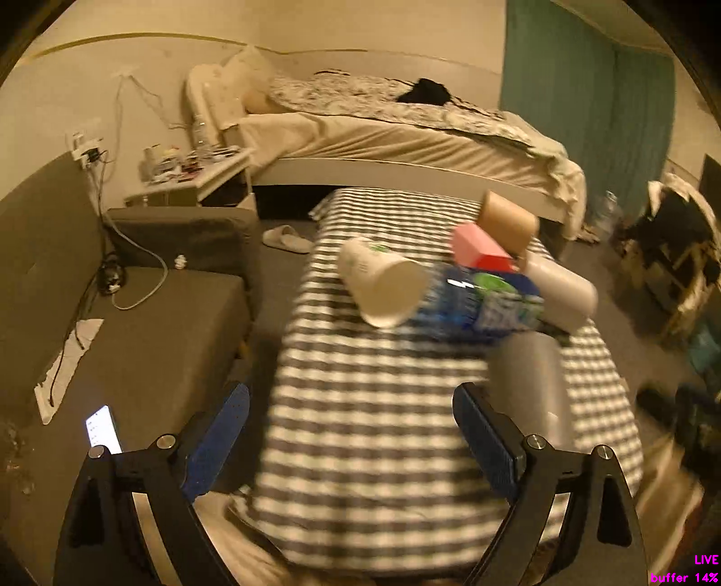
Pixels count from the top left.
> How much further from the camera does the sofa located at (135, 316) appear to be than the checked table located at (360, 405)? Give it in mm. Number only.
314
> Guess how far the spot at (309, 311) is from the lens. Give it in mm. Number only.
277
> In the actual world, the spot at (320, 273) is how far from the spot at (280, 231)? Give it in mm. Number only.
1054
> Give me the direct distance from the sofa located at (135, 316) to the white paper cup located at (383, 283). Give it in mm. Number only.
614
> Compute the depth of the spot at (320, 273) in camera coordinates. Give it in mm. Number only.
318
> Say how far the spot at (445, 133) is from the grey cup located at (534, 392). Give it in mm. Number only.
1260
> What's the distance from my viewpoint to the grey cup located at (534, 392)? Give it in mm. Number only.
147
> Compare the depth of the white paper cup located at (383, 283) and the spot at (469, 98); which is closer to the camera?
white paper cup located at (383, 283)
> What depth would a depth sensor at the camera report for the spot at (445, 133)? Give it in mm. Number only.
1022
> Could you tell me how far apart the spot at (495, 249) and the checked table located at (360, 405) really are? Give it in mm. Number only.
219
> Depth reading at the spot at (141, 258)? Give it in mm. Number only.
650
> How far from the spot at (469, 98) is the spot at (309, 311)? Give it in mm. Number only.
2808
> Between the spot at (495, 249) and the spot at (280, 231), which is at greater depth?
spot at (280, 231)
